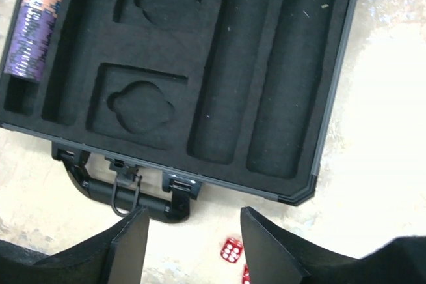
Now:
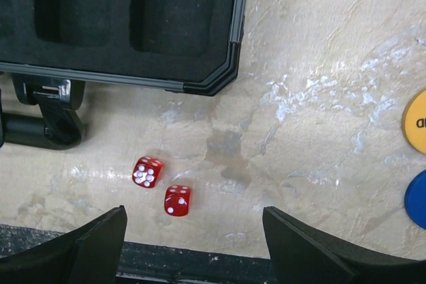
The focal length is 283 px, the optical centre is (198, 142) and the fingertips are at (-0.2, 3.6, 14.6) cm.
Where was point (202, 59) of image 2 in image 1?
[292, 182]
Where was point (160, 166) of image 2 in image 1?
[241, 247]
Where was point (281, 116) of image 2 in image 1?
[337, 224]
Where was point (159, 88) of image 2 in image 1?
[260, 196]
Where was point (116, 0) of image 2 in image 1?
[241, 140]
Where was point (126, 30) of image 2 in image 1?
[245, 158]
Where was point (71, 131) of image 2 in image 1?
[185, 212]
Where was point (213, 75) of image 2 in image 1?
[298, 193]
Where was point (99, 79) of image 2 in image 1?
[221, 185]
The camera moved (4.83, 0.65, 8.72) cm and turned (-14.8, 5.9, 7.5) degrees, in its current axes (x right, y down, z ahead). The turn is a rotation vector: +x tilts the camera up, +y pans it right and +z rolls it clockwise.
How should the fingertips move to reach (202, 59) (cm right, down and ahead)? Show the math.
Same point in image 1: (292, 182)
Lens distortion: small
With the camera's turn undone = (292, 182) rotated by (14.8, -5.9, -7.5) degrees = (260, 98)
Parallax in x = 260 - 202 = 58 px
Pixels from centre = 260 - 198 = 62 px
Depth = (focal length * move right - pixels from centre * move ahead) / parallax = (283 * 4.83 - 62 * 8.72) / 58 = (1366.89 - 540.64) / 58 = 826.25 / 58 = 14.2 cm
Right of the camera = (x - centre x) * depth / focal length = (202 - 198) * 14.2 / 283 = 0.2 cm
Down from the camera = (y - centre y) * depth / focal length = (59 - 142) * 14.2 / 283 = -4.2 cm
Offset = (right, down, depth) - fingertips = (0.2, -4.2, 14.2) - (-0.2, 3.6, 14.6) = (0.4, -7.8, -0.4) cm
Between the fingers? no
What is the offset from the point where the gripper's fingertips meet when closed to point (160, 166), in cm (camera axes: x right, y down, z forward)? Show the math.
Same point in image 1: (241, 247)
Lens distortion: small
With the camera's turn undone = (241, 247) rotated by (14.8, -5.9, -7.5) degrees = (218, 165)
Parallax in x = 218 - 160 = 58 px
Pixels from centre = 218 - 198 = 20 px
Depth = (focal length * move right - pixels from centre * move ahead) / parallax = (283 * 4.83 - 20 * 8.72) / 58 = (1366.89 - 174.4) / 58 = 1192.49 / 58 = 20.6 cm
Right of the camera = (x - centre x) * depth / focal length = (160 - 198) * 20.6 / 283 = -2.8 cm
Down from the camera = (y - centre y) * depth / focal length = (166 - 142) * 20.6 / 283 = 1.7 cm
Offset = (right, down, depth) - fingertips = (-2.8, 1.7, 20.6) - (-0.2, 3.6, 14.6) = (-2.6, -1.9, 6.0) cm
Between the fingers? no
